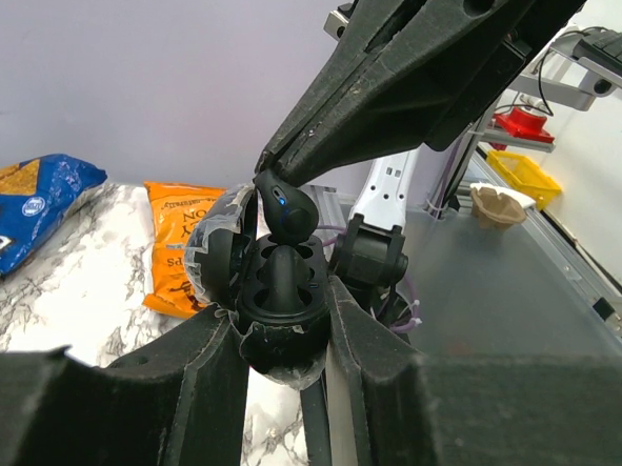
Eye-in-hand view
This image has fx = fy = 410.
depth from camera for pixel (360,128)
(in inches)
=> I'd estimate 5.6 in.
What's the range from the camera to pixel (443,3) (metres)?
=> Depth: 0.117 m.
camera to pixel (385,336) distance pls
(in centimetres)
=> About 9.1 cm.
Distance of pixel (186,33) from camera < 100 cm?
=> Yes
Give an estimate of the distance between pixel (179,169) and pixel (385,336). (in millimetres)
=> About 710 mm apart.
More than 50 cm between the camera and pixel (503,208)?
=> Yes
